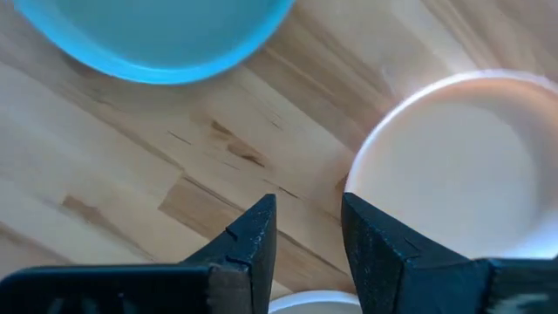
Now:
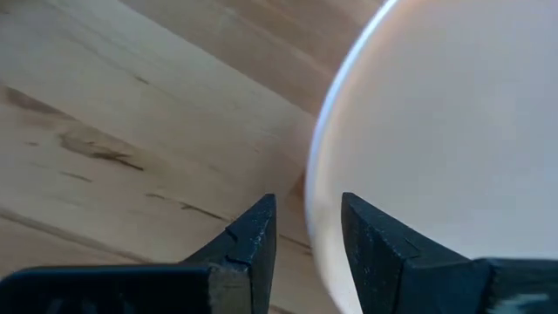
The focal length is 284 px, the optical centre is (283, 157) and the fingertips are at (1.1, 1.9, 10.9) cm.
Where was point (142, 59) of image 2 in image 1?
[277, 115]
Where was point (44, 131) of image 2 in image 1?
[222, 141]
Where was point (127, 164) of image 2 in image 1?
[257, 163]
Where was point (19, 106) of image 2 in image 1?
[215, 129]
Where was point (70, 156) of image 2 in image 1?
[230, 155]
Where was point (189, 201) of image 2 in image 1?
[282, 186]
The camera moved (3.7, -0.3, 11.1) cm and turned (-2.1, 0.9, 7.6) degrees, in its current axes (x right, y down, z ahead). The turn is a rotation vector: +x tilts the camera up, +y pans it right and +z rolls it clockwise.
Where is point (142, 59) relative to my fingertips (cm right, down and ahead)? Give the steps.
Match in image 1: (277, 115)
Lens distortion: small
Without the rotation = (277, 115) rotated by (2.1, -0.9, -7.6) degrees = (266, 106)
Disparity in x = 266 - 142 = 124 px
Pixels from centre = 266 - 283 = -17 px
Depth = (focal length * move right - pixels from centre * move ahead) / disparity = (284 * 3.7 - (-17) * 11.1) / 124 = (1050.8 - (-188.7)) / 124 = 1239.5 / 124 = 10.0 cm
Right of the camera = (x - centre x) * depth / focal length = (142 - 283) * 10.0 / 284 = -5.0 cm
Down from the camera = (y - centre y) * depth / focal length = (59 - 157) * 10.0 / 284 = -3.5 cm
Offset = (right, down, depth) - fingertips = (-5.0, -3.5, 10.0) - (1.1, 1.9, 10.9) = (-6.1, -5.4, -0.9) cm
Would the fingertips close on that exact spot? no
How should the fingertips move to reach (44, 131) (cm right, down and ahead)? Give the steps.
Match in image 1: (222, 141)
Lens distortion: small
Without the rotation = (222, 141) rotated by (2.1, -0.9, -7.6) degrees = (215, 139)
Disparity in x = 215 - 44 = 171 px
Pixels from centre = 215 - 283 = -68 px
Depth = (focal length * move right - pixels from centre * move ahead) / disparity = (284 * 3.7 - (-68) * 11.1) / 171 = (1050.8 - (-754.8)) / 171 = 1805.6 / 171 = 10.6 cm
Right of the camera: about -9.1 cm
Down from the camera: about -1.0 cm
Offset = (right, down, depth) - fingertips = (-9.1, -1.0, 10.6) - (1.1, 1.9, 10.9) = (-10.2, -2.9, -0.3) cm
Would the fingertips close on that exact spot? no
